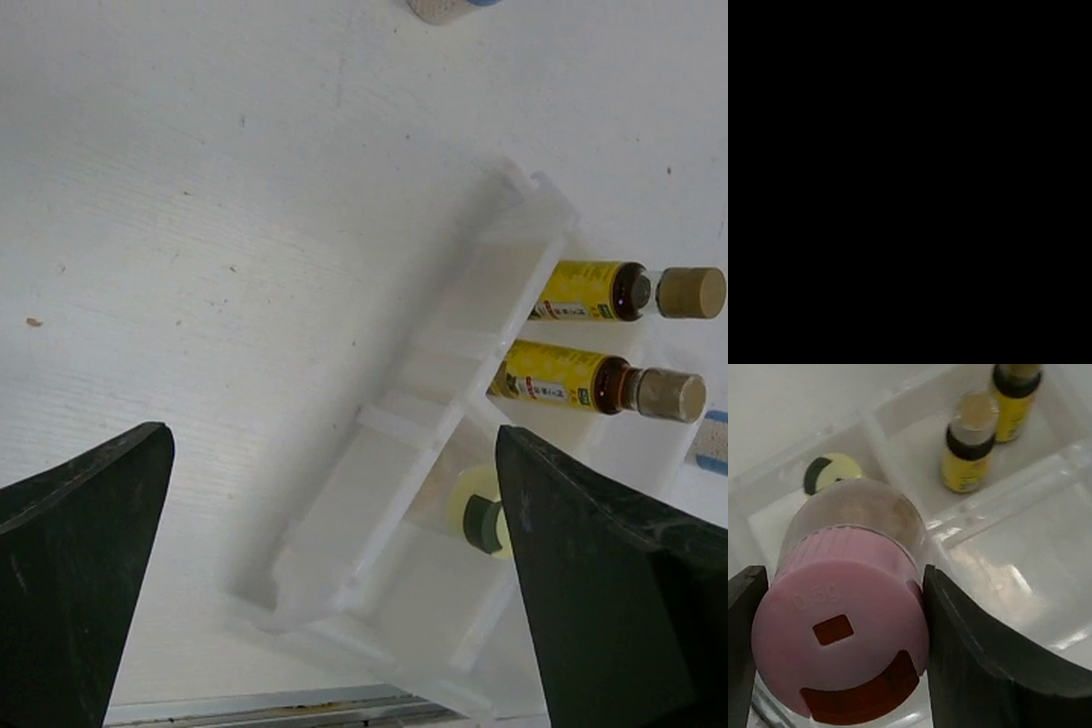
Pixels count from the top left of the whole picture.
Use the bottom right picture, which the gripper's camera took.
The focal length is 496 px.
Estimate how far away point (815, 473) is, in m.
0.38
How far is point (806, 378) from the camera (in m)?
0.51
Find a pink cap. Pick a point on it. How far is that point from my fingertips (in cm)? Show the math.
Where the fingertips would meet: pixel (844, 576), depth: about 14.9 cm
Pink cap: pixel (840, 633), depth: about 12.2 cm
Ahead = object depth - fingertip depth = 12.2 - 14.9 = -2.7 cm
Right of the fingertips: about 0.0 cm
Down from the fingertips: about 1.1 cm
Total distance = sqrt(ahead^2 + right^2 + down^2) = sqrt((-2.7)^2 + 0.0^2 + 1.1^2) = 2.9 cm
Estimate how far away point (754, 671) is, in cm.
12.7
